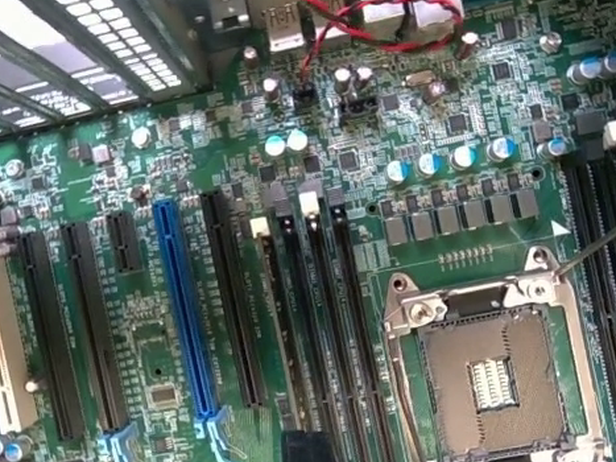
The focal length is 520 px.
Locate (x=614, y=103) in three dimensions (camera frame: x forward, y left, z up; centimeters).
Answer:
(21.8, -12.1, 5.0)

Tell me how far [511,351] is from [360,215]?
0.267 feet

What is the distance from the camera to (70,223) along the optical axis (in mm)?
208

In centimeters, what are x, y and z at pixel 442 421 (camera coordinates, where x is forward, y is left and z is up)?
(21.4, -5.5, -7.8)

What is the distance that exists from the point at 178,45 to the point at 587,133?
158 mm

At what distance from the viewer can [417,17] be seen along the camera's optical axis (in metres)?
0.189

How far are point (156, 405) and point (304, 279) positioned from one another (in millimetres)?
85

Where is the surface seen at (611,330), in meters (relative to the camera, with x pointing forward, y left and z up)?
(0.213, -0.120, -0.040)

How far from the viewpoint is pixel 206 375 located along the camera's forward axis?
8.19 inches

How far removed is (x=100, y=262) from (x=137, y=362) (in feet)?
0.152

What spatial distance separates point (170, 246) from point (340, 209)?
71 millimetres

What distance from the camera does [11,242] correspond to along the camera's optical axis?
21.2cm

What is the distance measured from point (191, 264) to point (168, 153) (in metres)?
0.048

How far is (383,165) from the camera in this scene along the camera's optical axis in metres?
0.218

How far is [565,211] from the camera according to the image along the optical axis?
0.712 feet

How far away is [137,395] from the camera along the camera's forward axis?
0.712 ft

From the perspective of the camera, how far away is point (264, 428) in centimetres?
21.6

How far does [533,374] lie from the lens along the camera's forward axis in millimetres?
214
